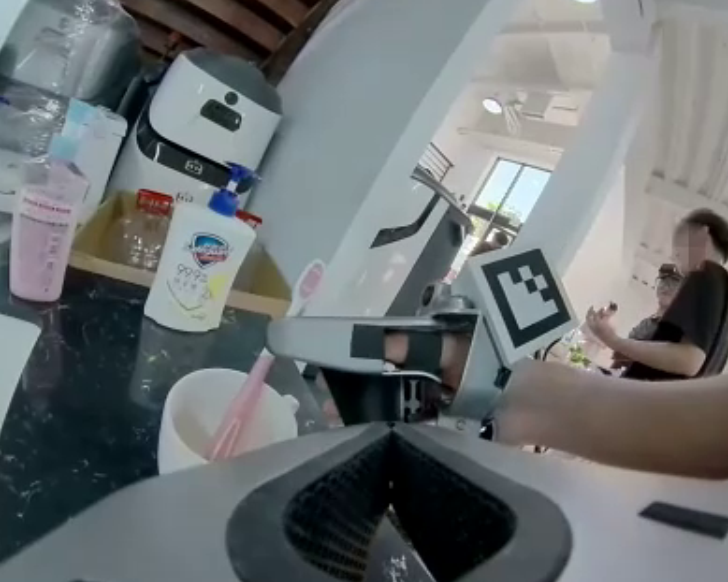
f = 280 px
Prompt: Find the distance between the pale cup seen at [212, 418] and pixel [509, 210].
Response: The distance of the pale cup seen at [212, 418] from pixel [509, 210] is about 624.9cm.

Prompt: How far is the pale cup seen at [212, 418] from me, looking through this camera?
Response: Seen from the camera, the pale cup seen at [212, 418] lies at a depth of 16.2cm.

Prompt: What distance is pixel [354, 51] from the camera at?
Response: The range from the camera to pixel [354, 51] is 103.9cm.

